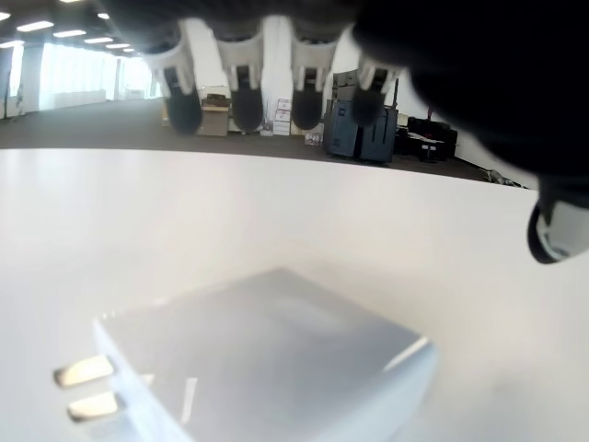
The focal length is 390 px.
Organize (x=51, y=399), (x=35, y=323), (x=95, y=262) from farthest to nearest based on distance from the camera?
(x=95, y=262) > (x=35, y=323) > (x=51, y=399)

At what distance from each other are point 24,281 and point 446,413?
0.604ft

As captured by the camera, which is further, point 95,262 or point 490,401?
point 95,262

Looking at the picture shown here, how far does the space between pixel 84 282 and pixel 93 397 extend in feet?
0.251

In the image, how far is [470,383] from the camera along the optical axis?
0.368 ft

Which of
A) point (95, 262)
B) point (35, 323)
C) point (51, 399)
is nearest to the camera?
point (51, 399)

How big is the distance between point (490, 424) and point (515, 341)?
2.20 inches

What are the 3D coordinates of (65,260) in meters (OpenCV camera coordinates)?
(-0.118, 0.020, 0.171)

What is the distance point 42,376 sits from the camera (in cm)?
9.3

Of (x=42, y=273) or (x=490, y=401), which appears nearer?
(x=490, y=401)

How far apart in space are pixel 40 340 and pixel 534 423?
0.174m

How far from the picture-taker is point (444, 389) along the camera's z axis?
110 mm

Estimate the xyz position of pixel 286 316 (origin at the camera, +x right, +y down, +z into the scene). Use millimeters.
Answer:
(-2, 23, 93)

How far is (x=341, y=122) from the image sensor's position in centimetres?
416.8

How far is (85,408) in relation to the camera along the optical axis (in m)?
0.086

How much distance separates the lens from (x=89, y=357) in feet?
0.358

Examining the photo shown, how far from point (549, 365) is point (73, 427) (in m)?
0.170

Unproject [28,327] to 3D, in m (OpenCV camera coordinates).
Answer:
(-0.102, 0.040, 0.114)

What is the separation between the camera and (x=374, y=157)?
4.203 meters

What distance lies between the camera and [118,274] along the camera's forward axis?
0.543ft

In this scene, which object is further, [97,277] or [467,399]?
[97,277]

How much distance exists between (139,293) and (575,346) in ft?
0.651

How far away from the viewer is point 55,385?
0.092 meters
